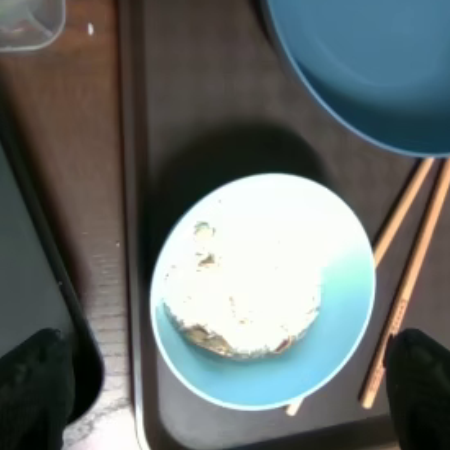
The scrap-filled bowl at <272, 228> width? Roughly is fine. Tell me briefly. Maybe 12 cm.
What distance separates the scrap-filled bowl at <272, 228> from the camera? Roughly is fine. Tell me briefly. Approximately 30 cm.
